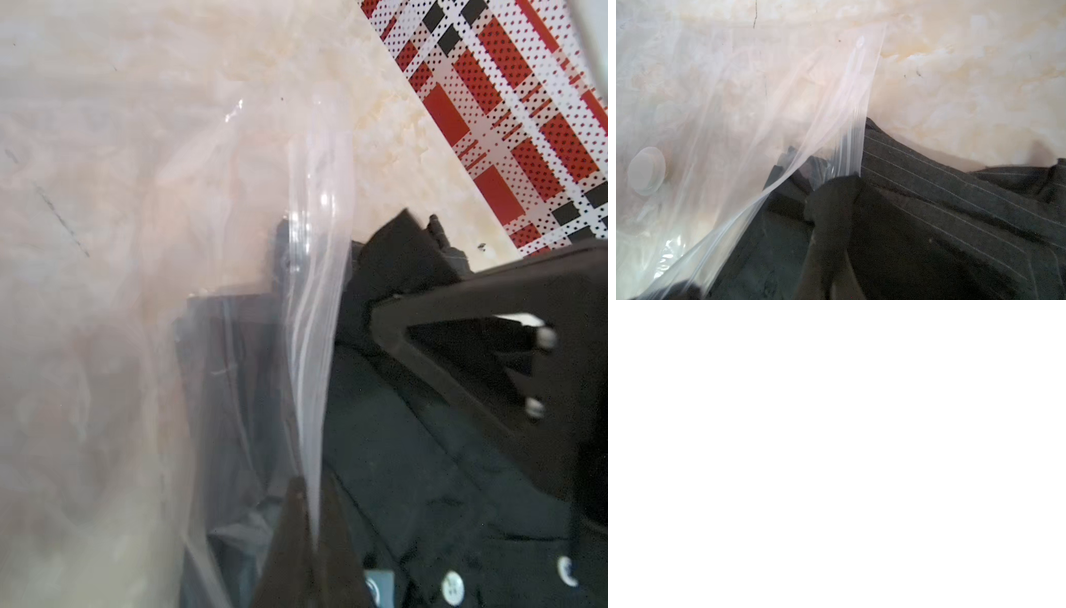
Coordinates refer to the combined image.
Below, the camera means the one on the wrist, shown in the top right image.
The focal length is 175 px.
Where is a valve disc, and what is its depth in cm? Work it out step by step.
Pixel: (646, 171)
Endpoints: (632, 188), (663, 154)
Size in pixels = sqrt((663 - 632)^2 + (188 - 154)^2) = 46 px
Real size: about 6.1 cm
Depth = focal length * real size / size in pixels = 175 * 6.1 / 46 = 23.2 cm
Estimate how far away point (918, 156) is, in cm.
13.5
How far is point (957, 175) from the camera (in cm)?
12.4
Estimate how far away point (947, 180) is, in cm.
12.5
